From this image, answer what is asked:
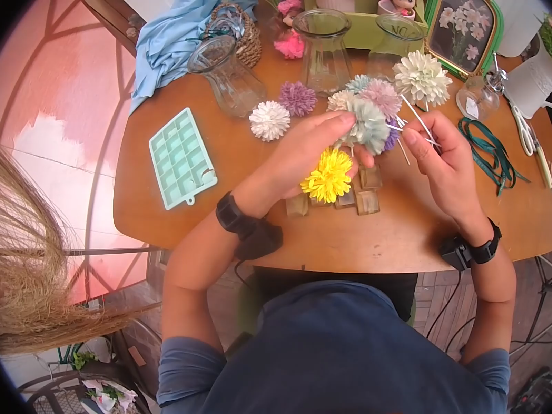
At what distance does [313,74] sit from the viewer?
1.031 feet

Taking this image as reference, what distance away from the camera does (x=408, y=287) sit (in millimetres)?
456

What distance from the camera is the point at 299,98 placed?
0.293m

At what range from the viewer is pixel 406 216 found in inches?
11.04

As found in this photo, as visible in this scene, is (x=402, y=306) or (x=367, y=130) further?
(x=402, y=306)

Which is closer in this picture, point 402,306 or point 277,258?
point 277,258

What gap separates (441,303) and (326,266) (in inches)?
45.01

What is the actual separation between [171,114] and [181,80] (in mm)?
104

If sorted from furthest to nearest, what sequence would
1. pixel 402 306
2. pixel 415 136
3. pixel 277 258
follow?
1. pixel 402 306
2. pixel 277 258
3. pixel 415 136

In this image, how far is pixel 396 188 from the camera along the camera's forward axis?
0.288 m

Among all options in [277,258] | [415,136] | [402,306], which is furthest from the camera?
[402,306]

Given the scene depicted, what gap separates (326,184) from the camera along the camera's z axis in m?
0.220

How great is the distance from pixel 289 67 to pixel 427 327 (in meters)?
1.383

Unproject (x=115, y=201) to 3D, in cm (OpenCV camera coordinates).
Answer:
(-42.8, -1.6, 45.0)

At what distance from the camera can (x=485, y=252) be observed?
171mm

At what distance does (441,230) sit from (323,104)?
0.286 metres

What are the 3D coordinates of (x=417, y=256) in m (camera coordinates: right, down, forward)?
(0.218, 0.078, 0.271)

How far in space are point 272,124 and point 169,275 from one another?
28.0 cm

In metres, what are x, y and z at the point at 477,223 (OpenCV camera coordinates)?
(0.227, 0.018, 0.159)

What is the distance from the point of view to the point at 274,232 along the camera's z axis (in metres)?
0.251

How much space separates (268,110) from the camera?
1.004 feet

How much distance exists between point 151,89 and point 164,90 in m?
0.047
